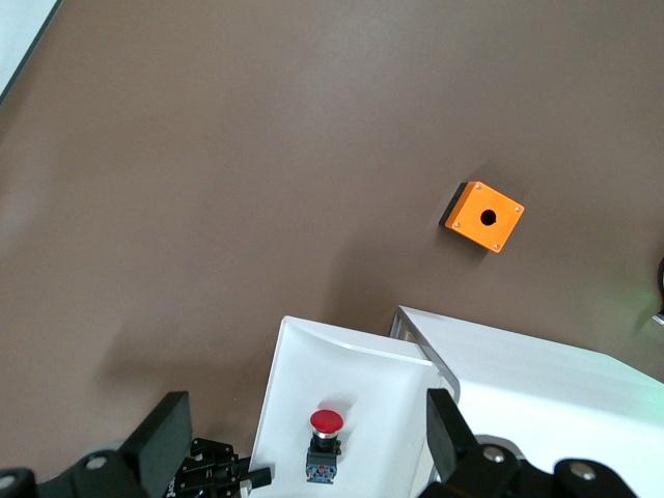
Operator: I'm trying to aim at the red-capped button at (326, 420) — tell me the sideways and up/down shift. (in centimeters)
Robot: Right by 0.4 cm, then down by 16.9 cm.
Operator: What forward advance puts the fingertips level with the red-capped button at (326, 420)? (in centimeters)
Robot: 27.9 cm.
